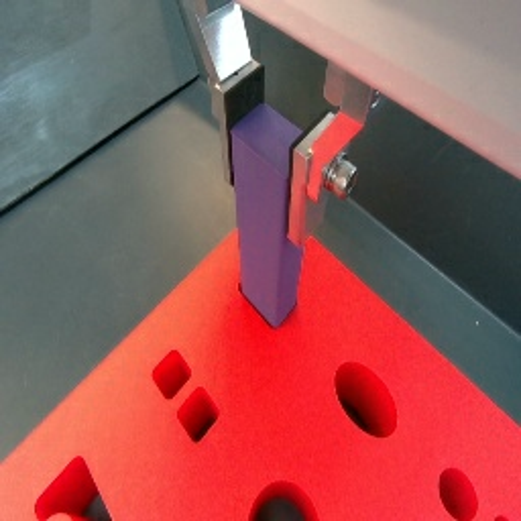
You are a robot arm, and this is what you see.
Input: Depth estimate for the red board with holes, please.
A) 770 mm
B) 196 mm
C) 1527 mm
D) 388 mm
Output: B) 196 mm
